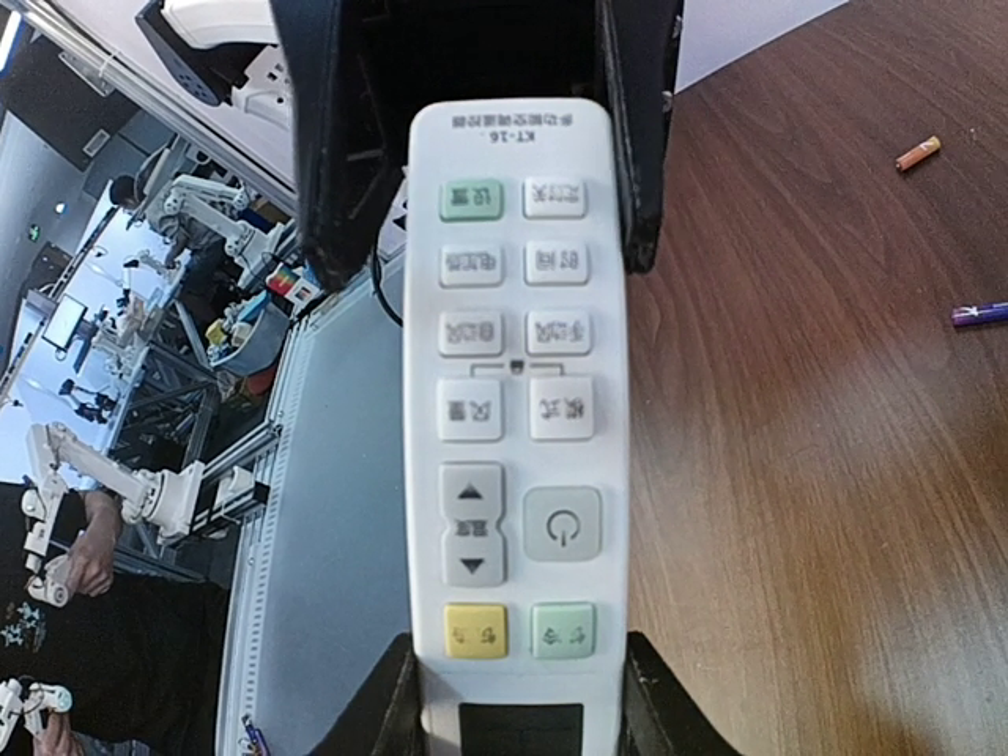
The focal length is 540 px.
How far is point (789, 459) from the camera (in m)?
0.296
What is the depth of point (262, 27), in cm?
26.0
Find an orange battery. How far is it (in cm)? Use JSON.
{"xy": [933, 145], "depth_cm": 29.5}
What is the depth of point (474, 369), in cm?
7.5
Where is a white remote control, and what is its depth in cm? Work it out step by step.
Position in the image: (515, 300)
Endpoints: (405, 429), (627, 426)
Size in pixels = √((627 − 405)² + (429 − 426)²) = 222 px
True size ≈ 3.2 cm
Distance = focal length × true size / size in pixels = 540 × 3.2 / 222 = 7.8 cm
